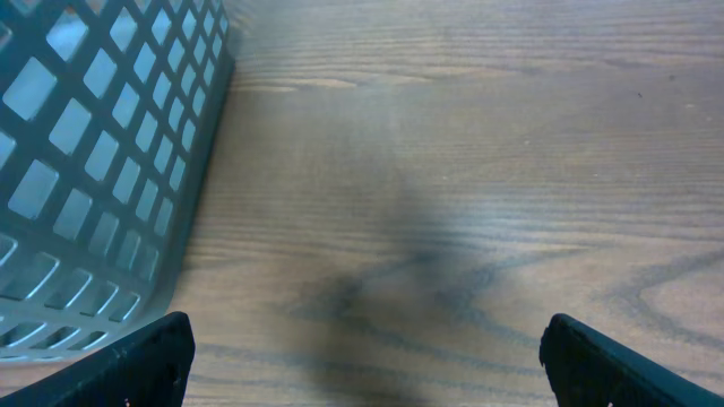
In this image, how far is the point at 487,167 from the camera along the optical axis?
30.2cm

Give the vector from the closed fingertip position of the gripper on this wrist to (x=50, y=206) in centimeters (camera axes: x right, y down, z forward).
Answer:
(-13.5, -3.3, 6.1)

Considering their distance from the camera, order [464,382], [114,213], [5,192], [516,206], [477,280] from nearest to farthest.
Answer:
[5,192] < [114,213] < [464,382] < [477,280] < [516,206]

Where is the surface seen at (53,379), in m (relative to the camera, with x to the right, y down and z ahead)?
(-0.053, 0.030, 0.062)

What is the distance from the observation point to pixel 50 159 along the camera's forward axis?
0.156 metres

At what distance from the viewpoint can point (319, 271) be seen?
27.2 cm

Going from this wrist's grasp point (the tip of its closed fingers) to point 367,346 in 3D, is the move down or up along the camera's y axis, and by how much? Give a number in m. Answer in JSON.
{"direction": "down", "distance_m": 0.061}

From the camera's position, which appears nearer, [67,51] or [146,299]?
[67,51]

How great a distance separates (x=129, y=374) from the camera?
74mm

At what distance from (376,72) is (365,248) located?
190 mm

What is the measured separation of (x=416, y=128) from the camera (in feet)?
1.082

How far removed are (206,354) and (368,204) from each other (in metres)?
0.159

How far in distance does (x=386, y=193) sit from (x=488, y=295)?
0.109 meters

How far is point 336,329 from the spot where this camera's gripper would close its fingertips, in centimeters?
16.6

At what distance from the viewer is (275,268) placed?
0.277m

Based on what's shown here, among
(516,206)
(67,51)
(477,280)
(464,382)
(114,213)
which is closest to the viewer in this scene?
(67,51)

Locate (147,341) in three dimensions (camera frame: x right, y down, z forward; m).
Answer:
(-0.048, 0.030, 0.080)

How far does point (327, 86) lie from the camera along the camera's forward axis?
1.205ft

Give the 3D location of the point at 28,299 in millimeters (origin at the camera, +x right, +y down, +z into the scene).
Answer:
(-140, 39, 151)

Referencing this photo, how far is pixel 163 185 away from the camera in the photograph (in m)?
0.250

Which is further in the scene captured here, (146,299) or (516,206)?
(516,206)

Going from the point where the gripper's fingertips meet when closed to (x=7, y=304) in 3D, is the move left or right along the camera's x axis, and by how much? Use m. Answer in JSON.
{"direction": "left", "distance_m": 0.139}

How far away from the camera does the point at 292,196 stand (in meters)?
0.307

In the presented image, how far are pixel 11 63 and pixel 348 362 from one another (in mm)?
224

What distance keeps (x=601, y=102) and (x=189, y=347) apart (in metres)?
0.366

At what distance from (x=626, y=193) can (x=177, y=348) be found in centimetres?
31.3

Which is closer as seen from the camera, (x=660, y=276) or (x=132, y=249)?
(x=132, y=249)
